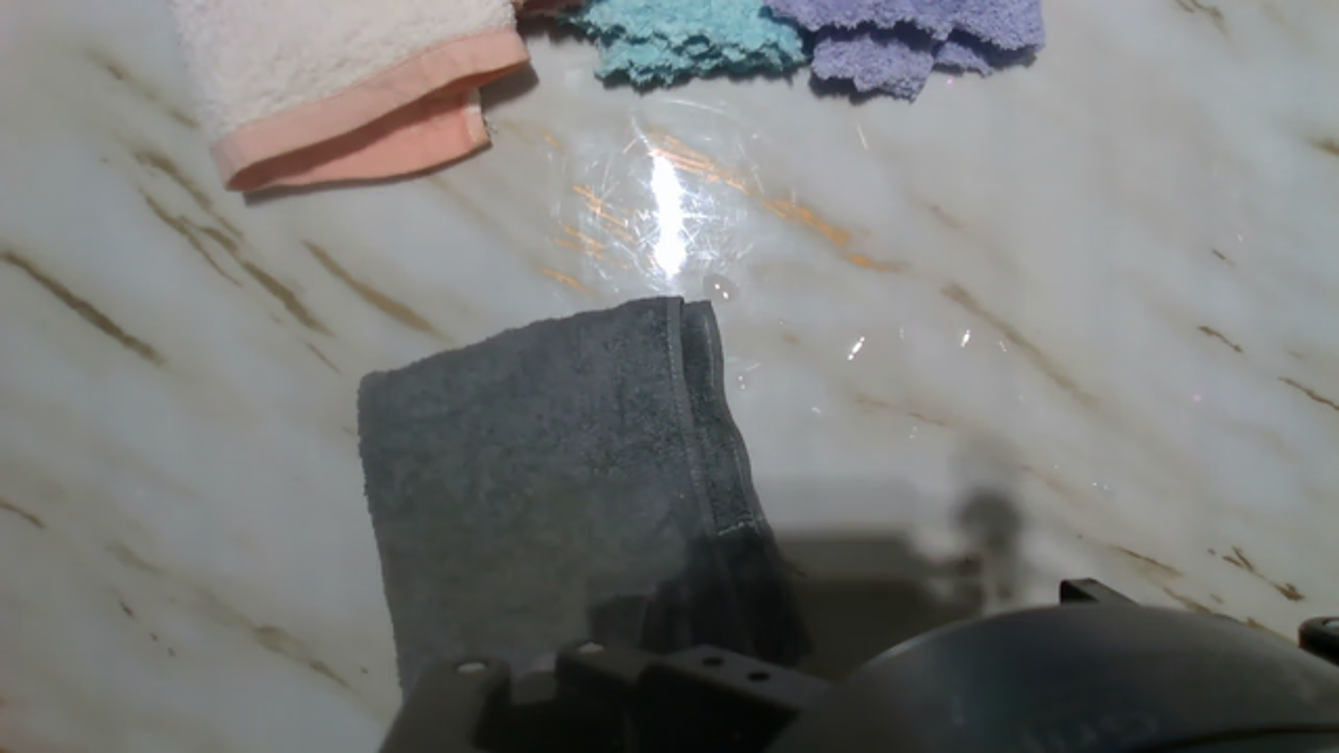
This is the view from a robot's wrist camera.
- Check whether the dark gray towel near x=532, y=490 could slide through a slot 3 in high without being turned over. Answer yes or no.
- Yes
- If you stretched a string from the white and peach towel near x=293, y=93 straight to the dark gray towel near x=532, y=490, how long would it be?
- Approx. 7.5 in
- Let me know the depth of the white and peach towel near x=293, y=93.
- Approx. 15.4 in
